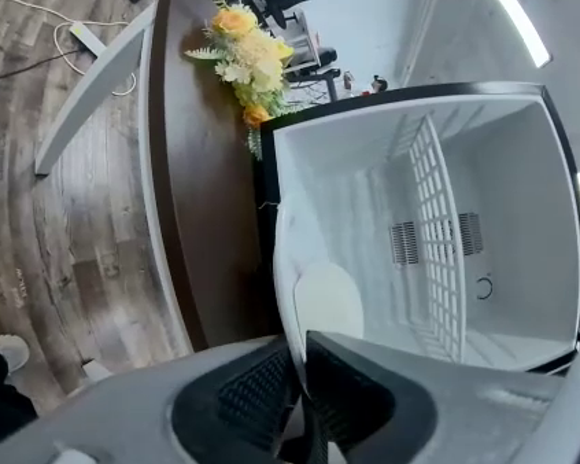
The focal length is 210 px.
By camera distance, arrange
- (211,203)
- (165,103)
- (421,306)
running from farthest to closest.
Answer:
(421,306) > (211,203) > (165,103)

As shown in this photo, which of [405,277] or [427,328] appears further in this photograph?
[405,277]

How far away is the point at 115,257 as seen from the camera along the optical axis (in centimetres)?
70.6

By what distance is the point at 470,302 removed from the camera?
0.346 m

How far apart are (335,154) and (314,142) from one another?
0.213ft

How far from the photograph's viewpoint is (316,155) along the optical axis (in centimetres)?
35.2

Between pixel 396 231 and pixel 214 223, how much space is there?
1.206 ft

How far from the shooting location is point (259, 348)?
0.296 feet

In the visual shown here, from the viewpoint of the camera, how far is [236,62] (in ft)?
0.733

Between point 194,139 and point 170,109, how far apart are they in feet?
0.125

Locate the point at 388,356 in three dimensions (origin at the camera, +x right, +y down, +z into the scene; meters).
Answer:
(0.040, 0.052, 0.073)

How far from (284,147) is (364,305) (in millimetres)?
357

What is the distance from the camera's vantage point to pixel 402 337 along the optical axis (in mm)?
338

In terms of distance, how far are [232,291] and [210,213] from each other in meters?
0.090

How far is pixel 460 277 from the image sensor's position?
0.215m

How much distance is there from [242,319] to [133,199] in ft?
2.946

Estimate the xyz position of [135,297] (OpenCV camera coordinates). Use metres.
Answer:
(-0.663, 0.275, 0.758)

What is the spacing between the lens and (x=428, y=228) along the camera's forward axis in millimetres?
324

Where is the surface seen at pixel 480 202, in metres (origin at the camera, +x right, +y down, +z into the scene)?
(0.416, -0.066, 0.350)

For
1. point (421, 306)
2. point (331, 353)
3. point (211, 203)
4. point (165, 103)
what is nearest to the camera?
point (331, 353)

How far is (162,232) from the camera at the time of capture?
0.576ft

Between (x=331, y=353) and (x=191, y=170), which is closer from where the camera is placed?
(x=331, y=353)
